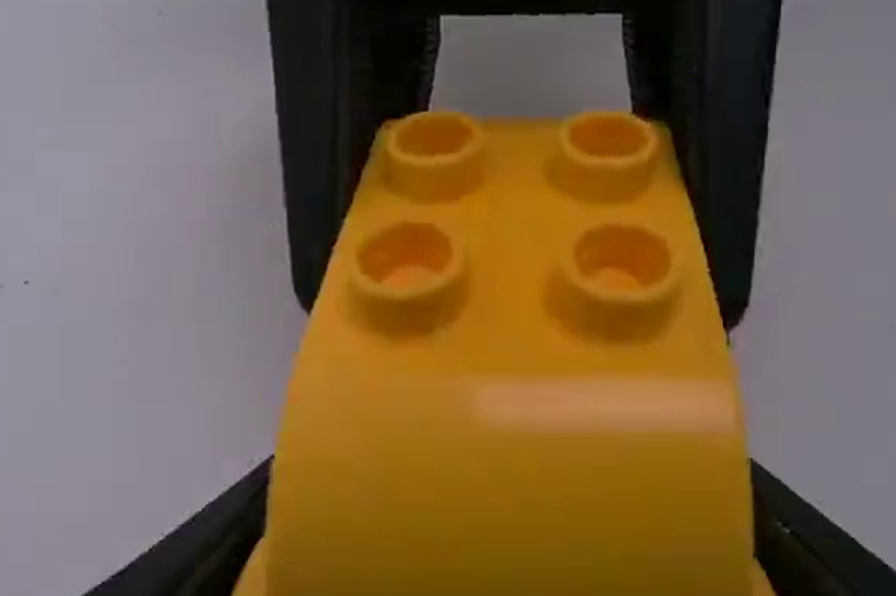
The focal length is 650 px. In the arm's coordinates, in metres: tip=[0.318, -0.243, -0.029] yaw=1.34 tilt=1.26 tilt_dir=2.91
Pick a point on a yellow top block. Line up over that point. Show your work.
Yellow top block: at (512, 461)
Where the gripper would land: (505, 487)
Offset right in the image: about 0.001 m
Offset up in the image: about -0.022 m, ignoring height (the point only appears above the landing spot because of the viewpoint)
Image right, in the arm's axes = (cos(yaw), sin(yaw)) = (cos(1.34), sin(1.34)) = (0.229, 0.973)
Image up, in the arm's axes = (-sin(yaw), cos(yaw)) = (-0.973, 0.229)
Move = offset right * image right + offset up * image up = 0.001 * (0.229, 0.973) + (-0.022) * (-0.973, 0.229) = (0.022, -0.004) m
New position = tip + move = (0.318, -0.243) + (0.022, -0.004) = (0.340, -0.247) m
Distance to move = sqrt(0.022^2 + (-0.004)^2) = 0.022 m
Already lined up (within 0.02 m)? 0.022 >= 0.02, so no
